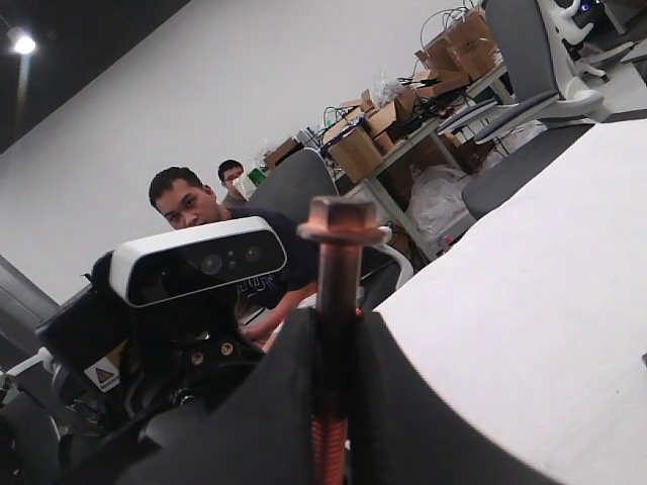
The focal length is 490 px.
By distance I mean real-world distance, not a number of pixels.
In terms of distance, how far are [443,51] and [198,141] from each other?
203.9 centimetres

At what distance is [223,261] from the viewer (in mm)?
181

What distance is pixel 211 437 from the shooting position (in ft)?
0.229

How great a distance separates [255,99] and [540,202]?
3158 mm

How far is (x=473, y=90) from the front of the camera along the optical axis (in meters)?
2.029

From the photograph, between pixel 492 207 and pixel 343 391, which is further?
pixel 492 207

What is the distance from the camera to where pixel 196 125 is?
356.6 cm

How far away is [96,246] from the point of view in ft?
11.574

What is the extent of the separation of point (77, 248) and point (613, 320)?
3718mm

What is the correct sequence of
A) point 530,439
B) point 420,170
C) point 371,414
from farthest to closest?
point 420,170, point 530,439, point 371,414

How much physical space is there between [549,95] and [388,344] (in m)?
1.508

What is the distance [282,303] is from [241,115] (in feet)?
7.013

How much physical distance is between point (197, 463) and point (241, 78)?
146.64 inches

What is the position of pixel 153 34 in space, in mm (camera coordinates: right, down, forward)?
(-1246, -1328, 3539)

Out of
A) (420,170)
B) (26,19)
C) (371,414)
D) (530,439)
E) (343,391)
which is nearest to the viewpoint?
(371,414)

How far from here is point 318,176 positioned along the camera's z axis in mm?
1818

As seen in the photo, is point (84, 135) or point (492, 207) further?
point (84, 135)

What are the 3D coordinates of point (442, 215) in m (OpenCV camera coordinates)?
(0.529, -0.026, 2.286)

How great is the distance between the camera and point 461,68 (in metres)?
2.061

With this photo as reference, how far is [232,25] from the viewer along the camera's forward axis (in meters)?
3.588

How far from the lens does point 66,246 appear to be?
351.1 centimetres

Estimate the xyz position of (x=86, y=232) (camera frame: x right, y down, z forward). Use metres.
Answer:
(-1.712, 0.082, 3.520)
